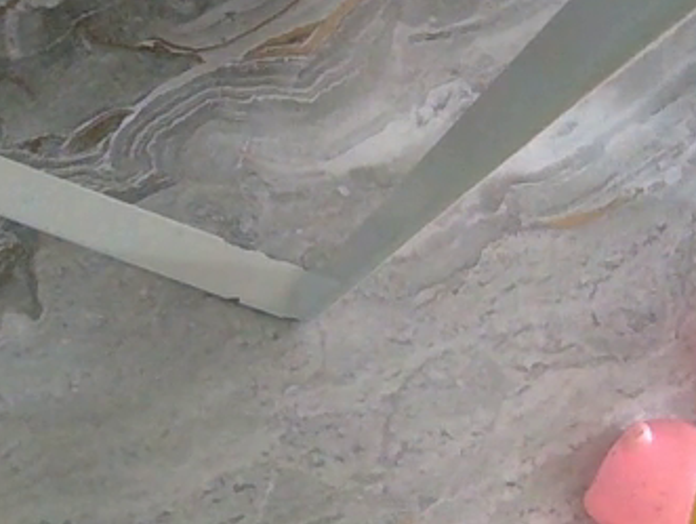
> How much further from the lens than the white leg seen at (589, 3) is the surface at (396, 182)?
Approximately 13.1 centimeters.
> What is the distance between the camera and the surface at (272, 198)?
Approximately 18.6 centimeters.
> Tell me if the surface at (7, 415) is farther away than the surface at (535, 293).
No.
